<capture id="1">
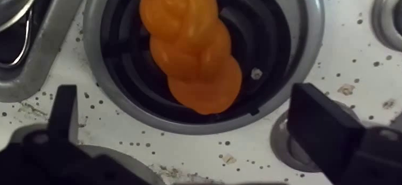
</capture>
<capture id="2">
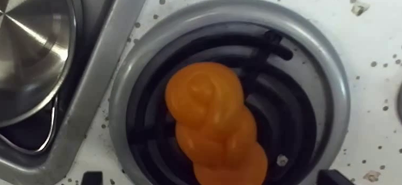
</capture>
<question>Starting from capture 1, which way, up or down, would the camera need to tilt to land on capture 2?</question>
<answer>up</answer>
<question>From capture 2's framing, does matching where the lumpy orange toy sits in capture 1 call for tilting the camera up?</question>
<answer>no</answer>
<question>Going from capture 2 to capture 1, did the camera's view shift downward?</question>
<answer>yes</answer>
